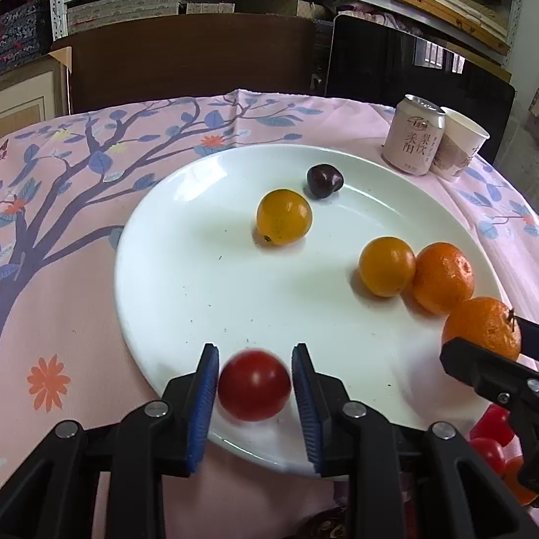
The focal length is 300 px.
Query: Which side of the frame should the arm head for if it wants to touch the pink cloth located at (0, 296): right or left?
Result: left
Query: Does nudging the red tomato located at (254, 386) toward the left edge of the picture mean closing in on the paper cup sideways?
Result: no
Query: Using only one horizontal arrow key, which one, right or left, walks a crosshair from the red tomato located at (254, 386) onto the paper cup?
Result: right
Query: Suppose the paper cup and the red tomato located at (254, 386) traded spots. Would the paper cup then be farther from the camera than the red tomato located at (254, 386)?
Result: no
